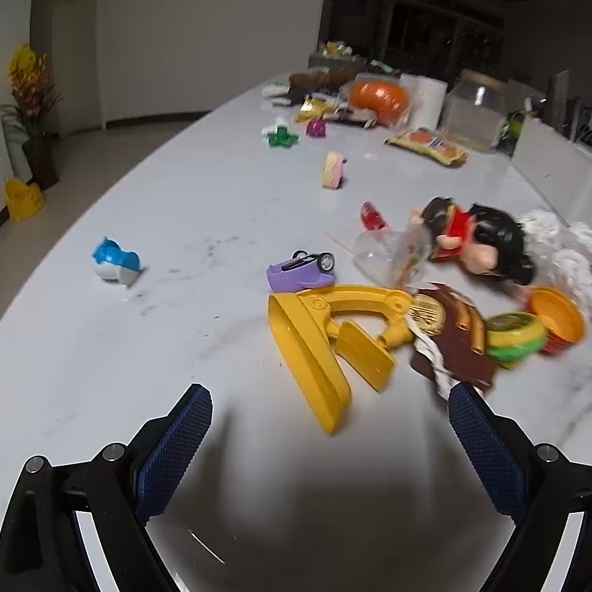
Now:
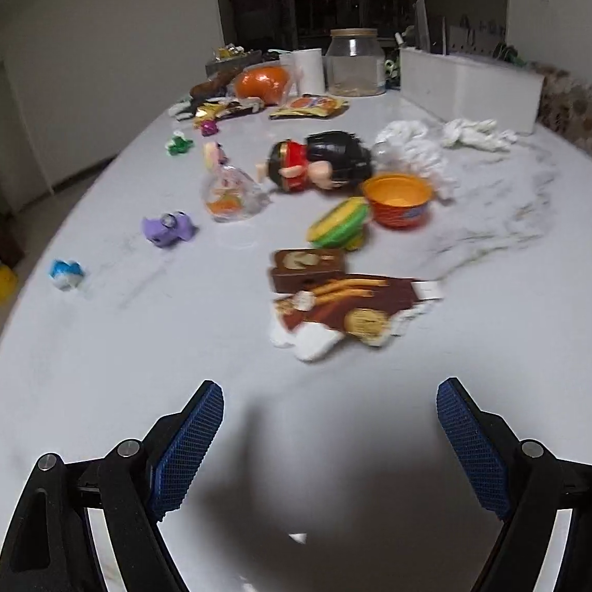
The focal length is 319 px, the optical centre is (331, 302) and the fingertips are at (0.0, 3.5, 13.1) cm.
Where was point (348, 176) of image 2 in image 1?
[504, 271]
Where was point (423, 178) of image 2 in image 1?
[575, 302]
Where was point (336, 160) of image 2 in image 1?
[505, 252]
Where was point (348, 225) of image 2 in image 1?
[524, 349]
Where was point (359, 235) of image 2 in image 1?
[520, 357]
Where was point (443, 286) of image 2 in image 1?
[574, 431]
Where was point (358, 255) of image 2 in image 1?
[509, 376]
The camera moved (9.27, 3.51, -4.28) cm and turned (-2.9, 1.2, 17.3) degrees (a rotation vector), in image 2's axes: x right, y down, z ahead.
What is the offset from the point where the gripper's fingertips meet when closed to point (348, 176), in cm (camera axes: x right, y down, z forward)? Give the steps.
Match in image 1: (504, 271)
Lens distortion: too large to triangulate
Estimated depth ≈ 23.4 cm
Right of the camera ≈ 1.4 cm
Down from the camera ≈ -9.7 cm
Offset = (right, down, depth) − fingertips = (1.4, -9.7, 23.4) − (0.0, 3.5, 13.1) = (1.4, -13.2, 10.3) cm
Between the fingers? no
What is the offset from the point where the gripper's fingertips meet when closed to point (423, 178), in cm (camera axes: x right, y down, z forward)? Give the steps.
Match in image 1: (575, 302)
Lens distortion: too large to triangulate
Estimated depth ≈ 22.4 cm
Right of the camera ≈ 7.1 cm
Down from the camera ≈ -9.5 cm
Offset = (right, down, depth) − fingertips = (7.1, -9.5, 22.4) − (0.0, 3.5, 13.1) = (7.1, -13.0, 9.3) cm
Between the fingers? no
